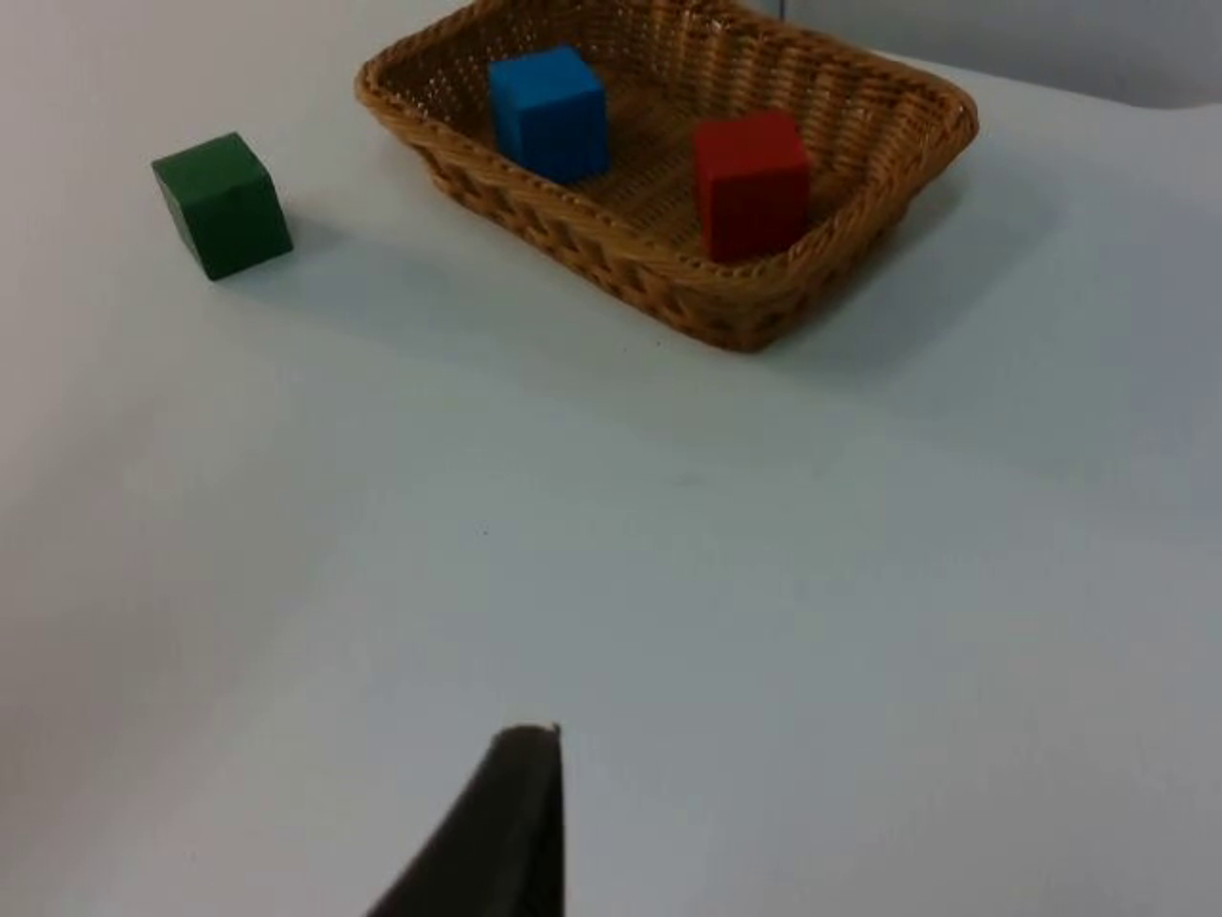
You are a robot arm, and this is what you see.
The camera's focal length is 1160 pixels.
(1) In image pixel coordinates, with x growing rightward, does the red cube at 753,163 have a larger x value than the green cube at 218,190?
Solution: Yes
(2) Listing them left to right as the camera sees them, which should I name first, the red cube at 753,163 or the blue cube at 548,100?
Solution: The blue cube
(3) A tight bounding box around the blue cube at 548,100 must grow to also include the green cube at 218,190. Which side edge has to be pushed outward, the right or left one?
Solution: Left
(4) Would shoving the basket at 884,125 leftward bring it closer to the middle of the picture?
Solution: Yes
